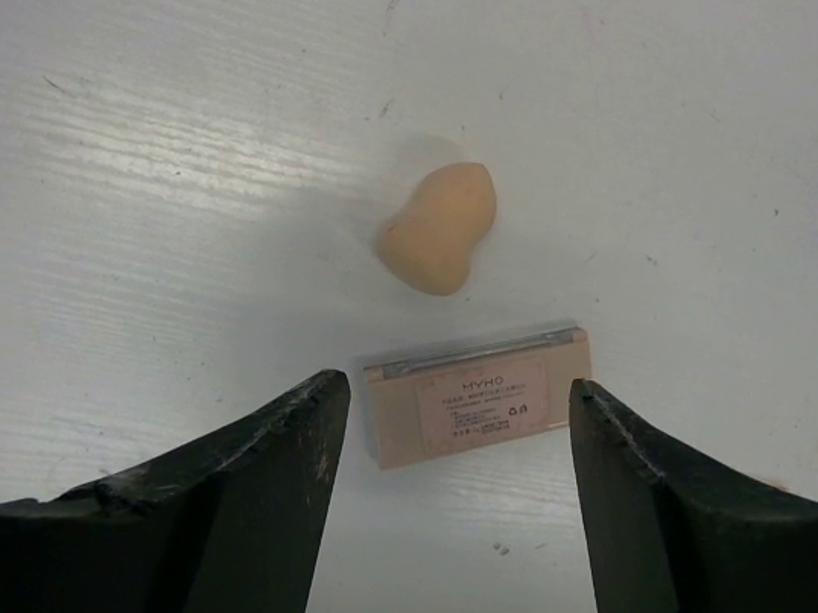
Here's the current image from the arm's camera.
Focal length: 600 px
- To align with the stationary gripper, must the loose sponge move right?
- Yes.
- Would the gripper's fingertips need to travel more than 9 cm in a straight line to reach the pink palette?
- Yes.
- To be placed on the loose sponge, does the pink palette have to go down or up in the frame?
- Up.
